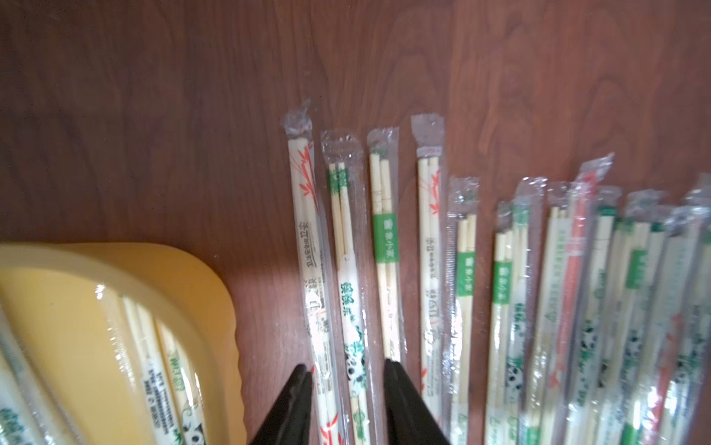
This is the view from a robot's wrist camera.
Q1. what is distance of the panda-print sleeve near (348, 293) to the camera
A1. 151 mm.

Q2. What's the distance to the surface at (55, 99) from the camera position?
A2. 115 mm.

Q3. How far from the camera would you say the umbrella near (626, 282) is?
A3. I don't see the umbrella anywhere in the frame.

Q4. i need the depth for the surface at (134, 87)
A4. 119 mm.

